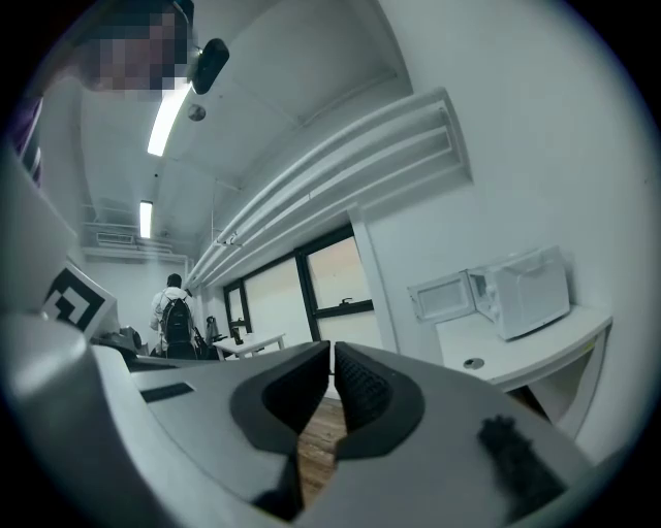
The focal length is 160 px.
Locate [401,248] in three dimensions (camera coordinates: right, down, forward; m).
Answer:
(0.514, -0.137, 1.127)

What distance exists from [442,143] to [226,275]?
3.60 metres

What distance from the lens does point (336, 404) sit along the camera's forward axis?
1181 millimetres

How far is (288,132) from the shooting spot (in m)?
1.66

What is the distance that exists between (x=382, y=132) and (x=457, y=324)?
1.27m

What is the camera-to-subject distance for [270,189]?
113.9 centimetres

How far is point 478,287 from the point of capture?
2.142ft

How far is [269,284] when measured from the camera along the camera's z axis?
2.35 m

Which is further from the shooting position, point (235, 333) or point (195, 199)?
point (195, 199)

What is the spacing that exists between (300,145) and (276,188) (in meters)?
0.93

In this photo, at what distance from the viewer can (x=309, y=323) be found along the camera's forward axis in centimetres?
182.5

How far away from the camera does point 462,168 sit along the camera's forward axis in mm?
860

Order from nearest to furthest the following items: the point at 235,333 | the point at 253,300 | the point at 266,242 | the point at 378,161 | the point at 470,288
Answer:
the point at 470,288
the point at 378,161
the point at 235,333
the point at 266,242
the point at 253,300

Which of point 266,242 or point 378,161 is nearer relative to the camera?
point 378,161

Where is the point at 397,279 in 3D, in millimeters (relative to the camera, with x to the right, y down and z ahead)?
(485, 106, 1140)

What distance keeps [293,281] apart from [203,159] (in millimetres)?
2221

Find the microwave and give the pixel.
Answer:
(530, 291)

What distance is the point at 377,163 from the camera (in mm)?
1118
